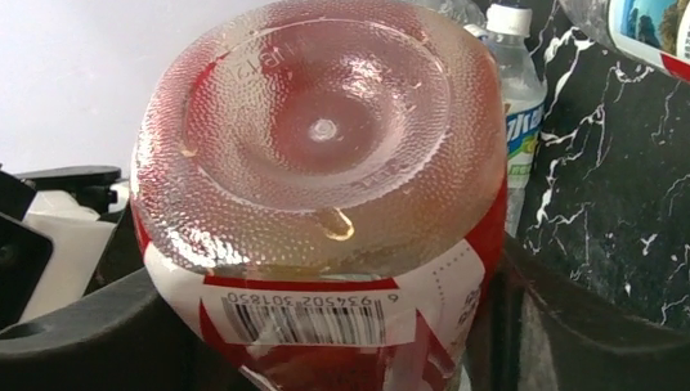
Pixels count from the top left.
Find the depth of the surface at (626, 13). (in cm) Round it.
25
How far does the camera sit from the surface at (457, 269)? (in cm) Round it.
8
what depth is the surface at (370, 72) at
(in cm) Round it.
9
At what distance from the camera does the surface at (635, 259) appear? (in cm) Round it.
33
